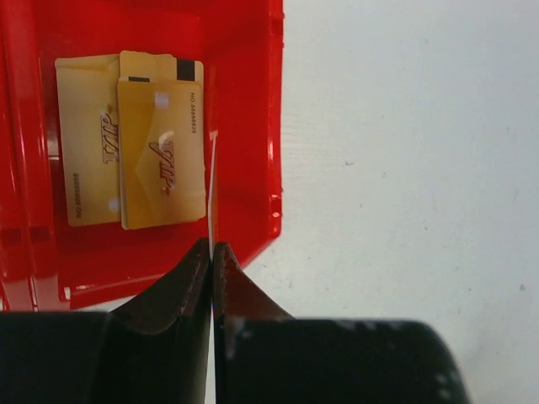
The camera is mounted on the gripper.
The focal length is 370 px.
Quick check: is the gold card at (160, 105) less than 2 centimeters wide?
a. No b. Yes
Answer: a.
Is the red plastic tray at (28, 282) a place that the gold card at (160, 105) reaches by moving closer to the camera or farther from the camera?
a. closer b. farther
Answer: a.
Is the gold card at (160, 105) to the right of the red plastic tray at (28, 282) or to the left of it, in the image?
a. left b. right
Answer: b.
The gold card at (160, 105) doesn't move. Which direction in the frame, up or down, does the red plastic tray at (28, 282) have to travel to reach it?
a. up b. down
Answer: a.
